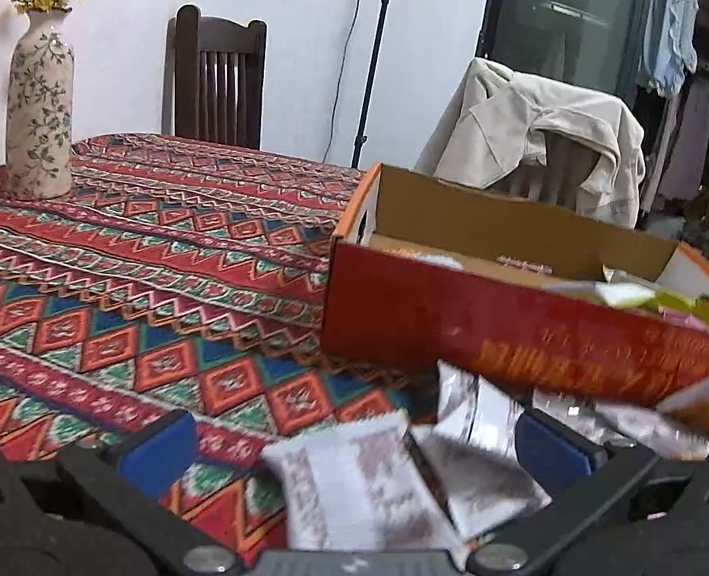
> Between point (539, 353) and point (658, 45), which is further from where the shot was taken? Answer in JSON.
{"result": "point (658, 45)"}
> Which is the more faraway one, point (31, 76) or point (409, 264)? Answer in JSON.
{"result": "point (31, 76)"}
> What's the depth to point (611, 244)? [m] Answer in JSON.
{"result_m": 0.452}
> As seen in the photo, which lies farther from the camera: point (8, 169) or point (575, 29)? Answer in JSON.
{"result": "point (575, 29)"}
